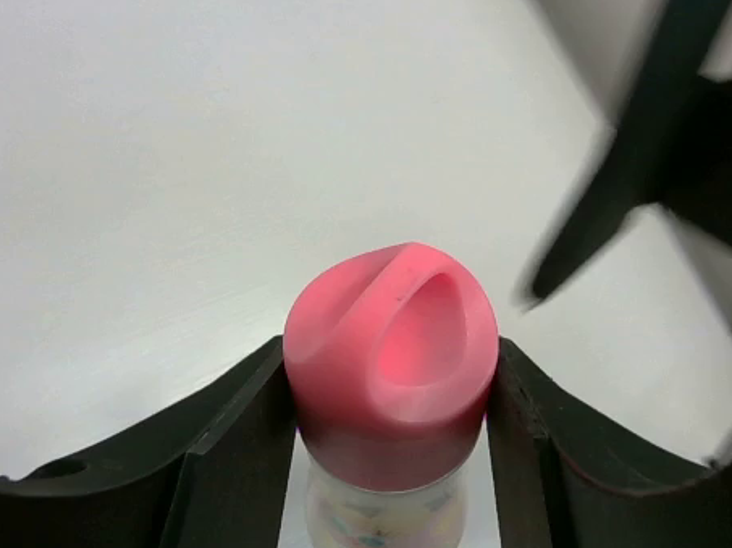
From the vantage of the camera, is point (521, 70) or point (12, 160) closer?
point (12, 160)

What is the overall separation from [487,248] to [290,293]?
0.23 meters

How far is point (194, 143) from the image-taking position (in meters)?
0.52

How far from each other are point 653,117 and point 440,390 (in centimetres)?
12.2

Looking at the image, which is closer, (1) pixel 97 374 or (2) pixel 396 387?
(2) pixel 396 387

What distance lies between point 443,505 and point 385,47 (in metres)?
0.61

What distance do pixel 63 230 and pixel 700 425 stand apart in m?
0.67

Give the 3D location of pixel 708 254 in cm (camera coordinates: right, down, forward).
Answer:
(45.6, -2.6, 80.7)

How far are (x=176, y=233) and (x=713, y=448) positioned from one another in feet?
2.05

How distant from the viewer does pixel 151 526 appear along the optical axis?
0.07m

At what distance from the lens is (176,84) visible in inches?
20.87

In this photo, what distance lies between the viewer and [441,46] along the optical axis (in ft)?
2.45

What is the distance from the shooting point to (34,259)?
0.42 m

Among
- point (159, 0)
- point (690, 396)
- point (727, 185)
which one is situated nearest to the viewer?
point (727, 185)

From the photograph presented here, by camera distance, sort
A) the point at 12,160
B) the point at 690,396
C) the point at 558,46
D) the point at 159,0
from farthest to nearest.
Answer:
the point at 558,46 > the point at 690,396 > the point at 159,0 > the point at 12,160

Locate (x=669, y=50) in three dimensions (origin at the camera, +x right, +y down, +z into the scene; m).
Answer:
(0.085, -0.063, 0.170)

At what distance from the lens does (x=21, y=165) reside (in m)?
0.44

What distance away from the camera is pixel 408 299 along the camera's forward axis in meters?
0.11

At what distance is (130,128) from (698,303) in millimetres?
709

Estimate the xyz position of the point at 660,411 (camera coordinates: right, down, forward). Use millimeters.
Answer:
(323, 151, 671)

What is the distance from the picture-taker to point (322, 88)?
613 millimetres

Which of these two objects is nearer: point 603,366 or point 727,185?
point 727,185

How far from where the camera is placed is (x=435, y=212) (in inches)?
24.50
